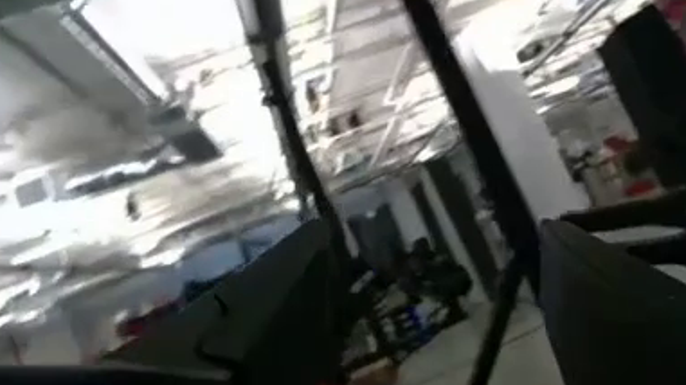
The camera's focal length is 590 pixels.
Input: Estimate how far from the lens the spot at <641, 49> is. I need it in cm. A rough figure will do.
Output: 294 centimetres
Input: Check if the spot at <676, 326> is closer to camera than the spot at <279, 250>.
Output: yep
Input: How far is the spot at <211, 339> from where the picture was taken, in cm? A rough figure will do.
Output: 6 centimetres
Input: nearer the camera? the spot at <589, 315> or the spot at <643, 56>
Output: the spot at <589, 315>
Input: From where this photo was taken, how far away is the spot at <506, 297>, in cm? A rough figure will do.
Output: 77 centimetres
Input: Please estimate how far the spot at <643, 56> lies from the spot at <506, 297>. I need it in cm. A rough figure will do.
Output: 270 centimetres
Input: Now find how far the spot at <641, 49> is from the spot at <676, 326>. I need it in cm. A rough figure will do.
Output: 336 centimetres
